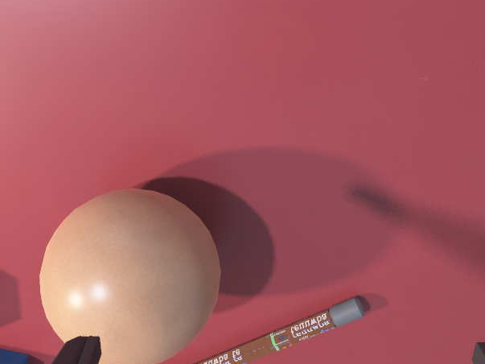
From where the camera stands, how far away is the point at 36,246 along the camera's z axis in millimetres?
239

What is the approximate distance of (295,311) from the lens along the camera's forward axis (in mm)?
247

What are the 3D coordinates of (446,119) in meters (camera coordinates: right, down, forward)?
(0.080, -0.024, 0.206)

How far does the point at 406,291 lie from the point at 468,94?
0.304ft

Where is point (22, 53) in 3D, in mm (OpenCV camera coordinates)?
(-85, -49, 203)

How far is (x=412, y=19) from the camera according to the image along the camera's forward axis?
191 mm

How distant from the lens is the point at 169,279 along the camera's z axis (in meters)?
0.174

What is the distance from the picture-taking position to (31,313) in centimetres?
25.5

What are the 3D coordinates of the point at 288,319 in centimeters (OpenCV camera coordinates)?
(2.2, 6.4, 24.9)

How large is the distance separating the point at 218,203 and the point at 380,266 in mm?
78

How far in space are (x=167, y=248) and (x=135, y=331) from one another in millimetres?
29

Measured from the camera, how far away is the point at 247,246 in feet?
0.766

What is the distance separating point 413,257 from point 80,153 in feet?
0.492

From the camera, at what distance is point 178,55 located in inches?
7.89

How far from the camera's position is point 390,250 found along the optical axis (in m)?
0.231

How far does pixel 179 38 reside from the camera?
0.198 m

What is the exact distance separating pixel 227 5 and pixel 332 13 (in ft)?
0.127
